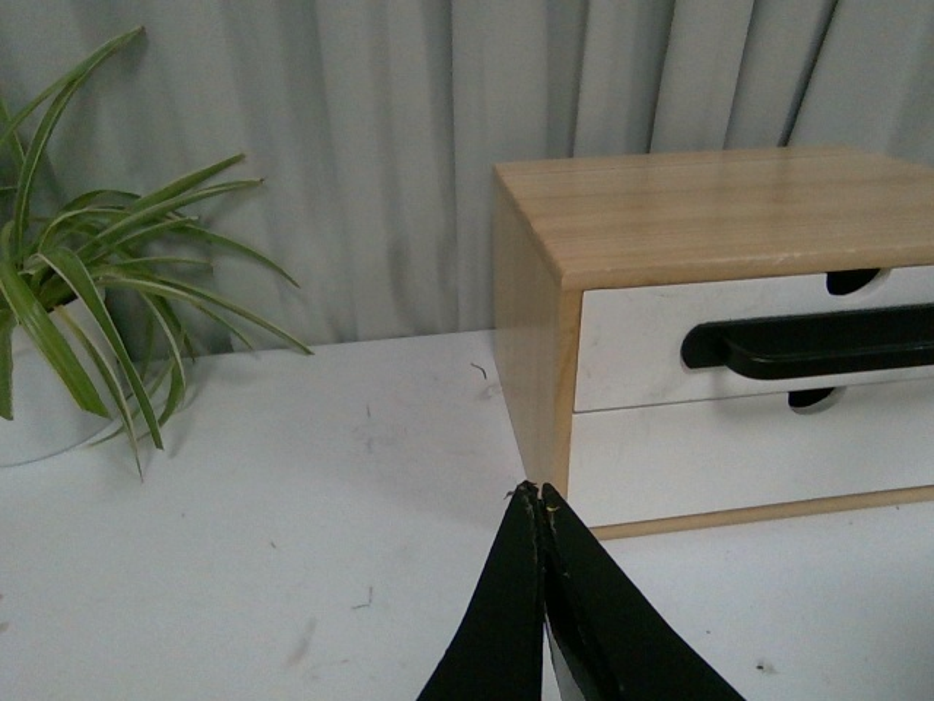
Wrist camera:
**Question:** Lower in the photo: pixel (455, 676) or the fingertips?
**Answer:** pixel (455, 676)

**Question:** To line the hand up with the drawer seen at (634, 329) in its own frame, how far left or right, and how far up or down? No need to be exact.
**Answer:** right: 85 millimetres / down: 78 millimetres

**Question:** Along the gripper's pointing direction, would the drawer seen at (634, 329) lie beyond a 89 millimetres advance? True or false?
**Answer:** true

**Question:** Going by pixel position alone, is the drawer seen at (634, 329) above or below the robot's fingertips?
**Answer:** above

